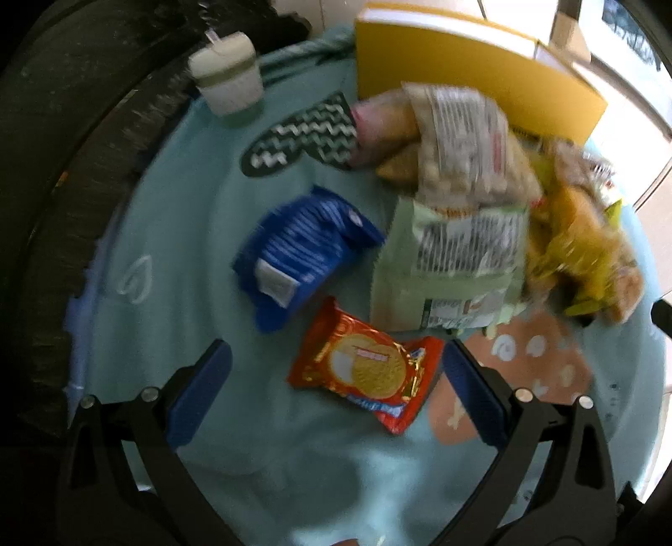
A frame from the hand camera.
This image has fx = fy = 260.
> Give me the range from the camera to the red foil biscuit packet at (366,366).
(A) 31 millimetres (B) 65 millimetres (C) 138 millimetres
C
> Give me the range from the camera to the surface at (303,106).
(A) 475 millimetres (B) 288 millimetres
B
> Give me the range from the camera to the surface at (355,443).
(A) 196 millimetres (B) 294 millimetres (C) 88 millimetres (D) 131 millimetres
D
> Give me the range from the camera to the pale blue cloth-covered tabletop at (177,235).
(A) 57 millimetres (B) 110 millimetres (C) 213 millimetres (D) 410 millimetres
C
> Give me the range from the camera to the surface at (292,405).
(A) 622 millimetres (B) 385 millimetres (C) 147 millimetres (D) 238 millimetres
C
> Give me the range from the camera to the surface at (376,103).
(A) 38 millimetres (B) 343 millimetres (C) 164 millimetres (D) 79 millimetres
C
